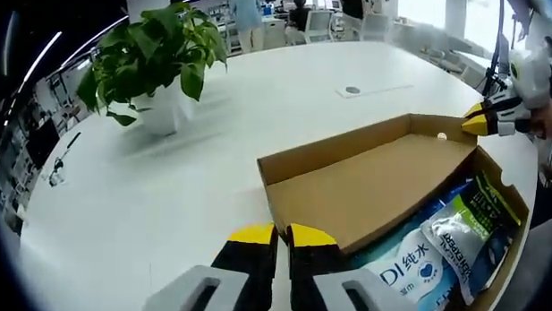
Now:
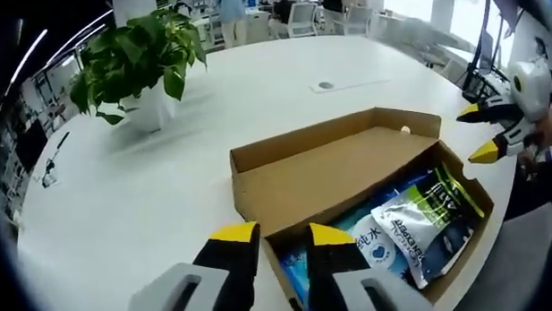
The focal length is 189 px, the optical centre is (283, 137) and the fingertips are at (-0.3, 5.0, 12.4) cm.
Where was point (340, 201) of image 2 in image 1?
[394, 216]
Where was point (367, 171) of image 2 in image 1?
[415, 181]
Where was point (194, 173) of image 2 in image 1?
[212, 181]
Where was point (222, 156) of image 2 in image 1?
[244, 163]
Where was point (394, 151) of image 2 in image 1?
[436, 159]
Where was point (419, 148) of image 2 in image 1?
[460, 156]
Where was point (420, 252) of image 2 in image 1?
[468, 267]
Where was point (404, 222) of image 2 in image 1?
[452, 236]
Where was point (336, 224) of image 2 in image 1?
[382, 242]
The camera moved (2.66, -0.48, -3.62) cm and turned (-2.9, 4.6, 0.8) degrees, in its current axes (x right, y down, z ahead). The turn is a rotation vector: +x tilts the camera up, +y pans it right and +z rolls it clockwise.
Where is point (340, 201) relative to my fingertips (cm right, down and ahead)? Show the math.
Match in image 1: (394, 216)
Lens distortion: too large to triangulate
Depth ≈ 17.1 cm
Right of the camera ≈ 5.5 cm
Down from the camera ≈ 6.2 cm
Offset = (right, down, depth) − fingertips = (5.5, 6.2, 17.1) − (-0.3, 5.0, 12.4) = (5.8, 1.2, 4.7) cm
Is that point where the fingertips would close? no
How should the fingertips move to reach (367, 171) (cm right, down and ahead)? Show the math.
Match in image 1: (415, 181)
Lens distortion: too large to triangulate
Depth ≈ 21.0 cm
Right of the camera ≈ 10.1 cm
Down from the camera ≈ 4.1 cm
Offset = (right, down, depth) − fingertips = (10.1, 4.1, 21.0) − (-0.3, 5.0, 12.4) = (10.4, -0.9, 8.6) cm
Is that point where the fingertips would close? no
